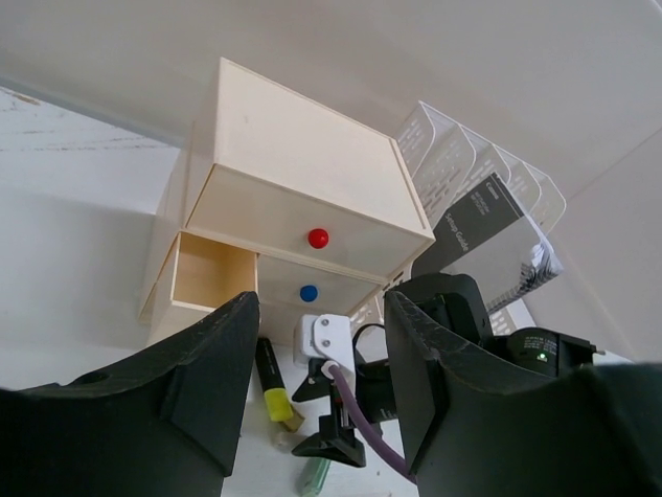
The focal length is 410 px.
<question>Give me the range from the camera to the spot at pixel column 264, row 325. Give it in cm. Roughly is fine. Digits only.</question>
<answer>49</answer>
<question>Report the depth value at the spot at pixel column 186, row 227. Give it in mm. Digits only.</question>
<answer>345</answer>
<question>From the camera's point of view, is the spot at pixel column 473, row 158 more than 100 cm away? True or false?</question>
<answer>false</answer>
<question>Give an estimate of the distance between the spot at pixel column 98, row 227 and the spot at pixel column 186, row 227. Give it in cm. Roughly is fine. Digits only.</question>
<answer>21</answer>
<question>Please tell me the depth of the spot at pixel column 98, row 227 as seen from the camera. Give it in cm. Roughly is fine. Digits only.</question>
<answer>49</answer>
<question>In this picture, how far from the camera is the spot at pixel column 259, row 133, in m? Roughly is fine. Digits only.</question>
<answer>0.36</answer>
